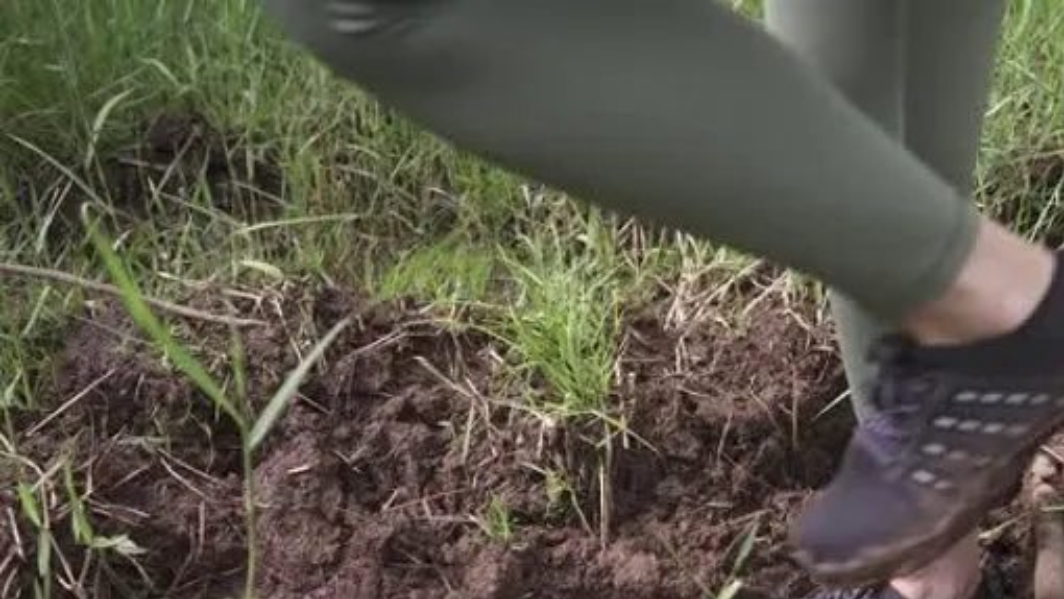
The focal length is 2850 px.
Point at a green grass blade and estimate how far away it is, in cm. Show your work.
Location: (159, 326)
Endpoints: (88, 222), (240, 426)
Span in the image = sqrt((240 - 88)**2 + (426 - 222)**2) = 254 px
True span ~ 14.7 cm
Distance = focal length * true span / span in the image = 2850 * 14.7 / 254 = 164.9 cm
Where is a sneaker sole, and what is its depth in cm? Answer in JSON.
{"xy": [977, 508], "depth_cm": 158.4}
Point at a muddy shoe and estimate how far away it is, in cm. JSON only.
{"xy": [964, 426], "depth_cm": 155.3}
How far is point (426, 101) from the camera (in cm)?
143.8
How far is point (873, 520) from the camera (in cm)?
157.1
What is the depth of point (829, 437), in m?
2.010
